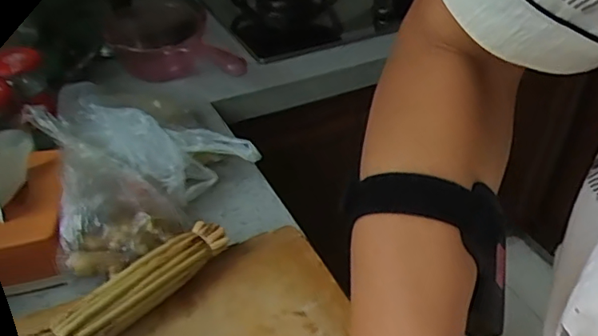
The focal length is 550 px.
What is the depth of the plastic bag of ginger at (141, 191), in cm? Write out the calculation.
Endpoints: (22, 110), (259, 159)
Physical size ≈ 29.8 cm
Size in pixels = √((259 - 22)² + (159 - 110)²) = 242 px
Depth = focal length · physical size / size in pixels = 550 · 29.8 / 242 = 67.7 cm
